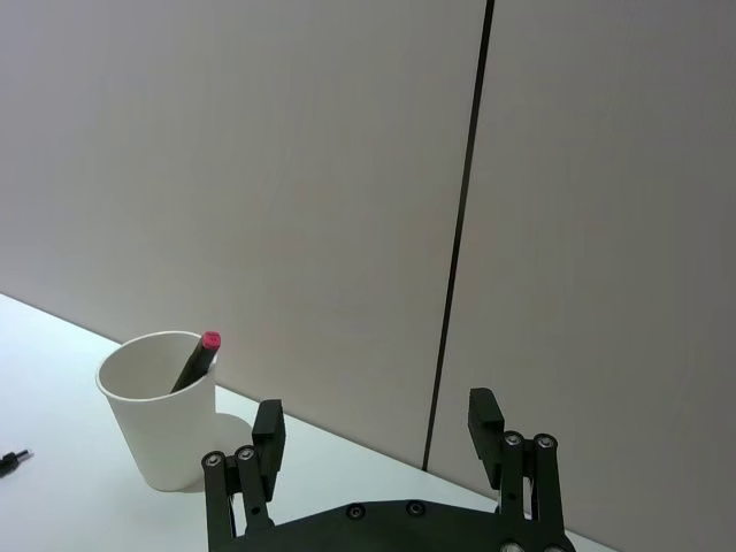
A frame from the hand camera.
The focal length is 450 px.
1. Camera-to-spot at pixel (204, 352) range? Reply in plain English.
Somewhere near 0.332 meters.
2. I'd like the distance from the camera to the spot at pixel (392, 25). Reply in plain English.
Roughly 0.271 meters from the viewpoint.
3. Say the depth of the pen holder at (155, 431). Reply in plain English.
The camera is 0.338 meters from the pen holder at (155, 431).
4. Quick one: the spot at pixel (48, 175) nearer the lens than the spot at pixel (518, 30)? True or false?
false
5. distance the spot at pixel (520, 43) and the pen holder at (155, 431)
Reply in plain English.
About 0.356 meters, straight-line.
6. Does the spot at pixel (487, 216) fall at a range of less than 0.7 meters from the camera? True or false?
true
